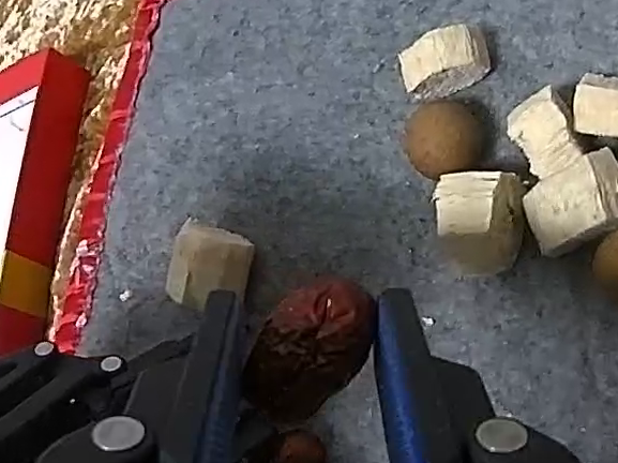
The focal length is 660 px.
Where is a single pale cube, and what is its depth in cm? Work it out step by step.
Pixel: (211, 262)
Endpoints: (198, 313), (219, 228)
Apparent size = sqrt((219 - 198)^2 + (313 - 228)^2) = 88 px
True size ≈ 2.9 cm
Distance from the camera = focal length * true size / apparent size = 660 * 2.9 / 88 = 21.8 cm
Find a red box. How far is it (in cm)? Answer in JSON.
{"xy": [38, 178], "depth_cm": 29.7}
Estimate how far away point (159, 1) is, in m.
0.309
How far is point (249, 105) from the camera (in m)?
0.251
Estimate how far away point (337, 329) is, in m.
0.112
